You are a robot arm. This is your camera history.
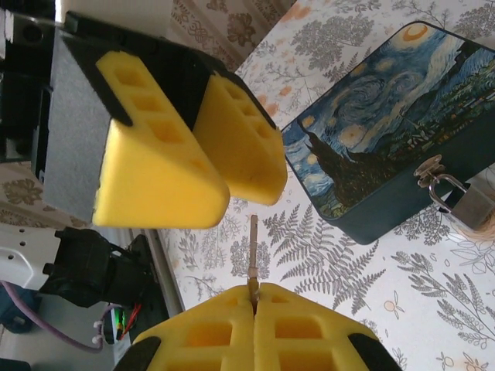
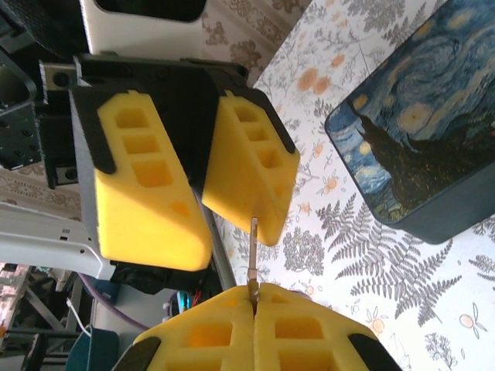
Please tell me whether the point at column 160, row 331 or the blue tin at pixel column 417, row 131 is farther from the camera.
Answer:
blue tin at pixel column 417, row 131
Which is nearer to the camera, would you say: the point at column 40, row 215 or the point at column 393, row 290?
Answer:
point at column 393, row 290
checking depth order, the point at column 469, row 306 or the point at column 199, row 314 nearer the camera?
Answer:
point at column 199, row 314
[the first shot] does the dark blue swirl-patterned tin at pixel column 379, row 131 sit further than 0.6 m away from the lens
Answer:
No.
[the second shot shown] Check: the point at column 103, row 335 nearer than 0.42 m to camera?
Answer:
No.
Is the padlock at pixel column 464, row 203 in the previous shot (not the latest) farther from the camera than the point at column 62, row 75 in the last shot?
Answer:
Yes.
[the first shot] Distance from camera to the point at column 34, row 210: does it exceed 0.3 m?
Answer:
Yes.
